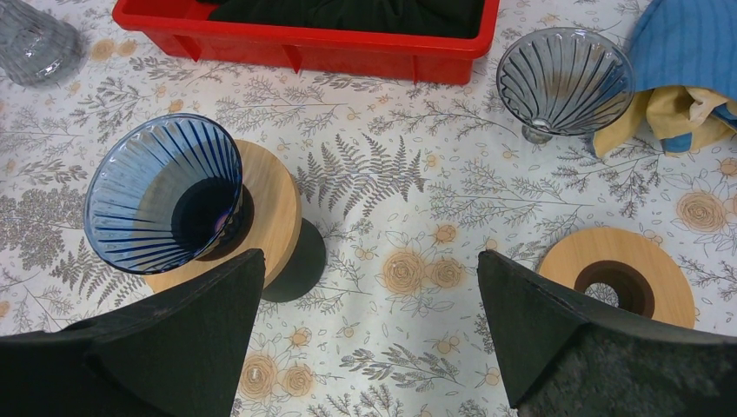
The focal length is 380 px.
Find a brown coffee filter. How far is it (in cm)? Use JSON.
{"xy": [605, 255], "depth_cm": 31.8}
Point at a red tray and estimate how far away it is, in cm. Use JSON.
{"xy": [418, 58], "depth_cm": 38.6}
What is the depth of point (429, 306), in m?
0.353
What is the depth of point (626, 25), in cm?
41.7
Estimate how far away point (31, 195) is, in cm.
46.7
